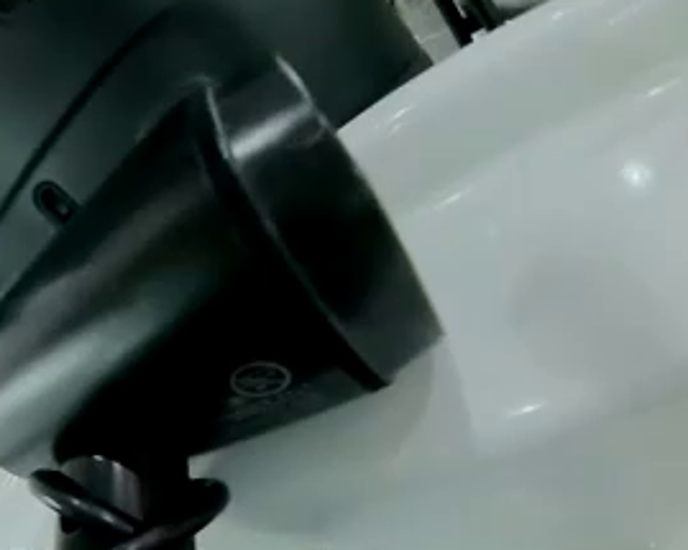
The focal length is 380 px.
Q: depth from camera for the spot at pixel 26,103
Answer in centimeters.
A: Depth: 21.3 centimeters.
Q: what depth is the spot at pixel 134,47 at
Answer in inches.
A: About 8.7 inches.
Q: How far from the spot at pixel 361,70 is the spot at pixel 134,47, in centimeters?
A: Roughly 15.5 centimeters in a straight line.
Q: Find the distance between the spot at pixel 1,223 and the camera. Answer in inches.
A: The depth is 9.7 inches.
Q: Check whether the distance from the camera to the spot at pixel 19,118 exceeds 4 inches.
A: Yes
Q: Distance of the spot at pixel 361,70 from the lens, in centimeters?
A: It's about 28.7 centimeters away.
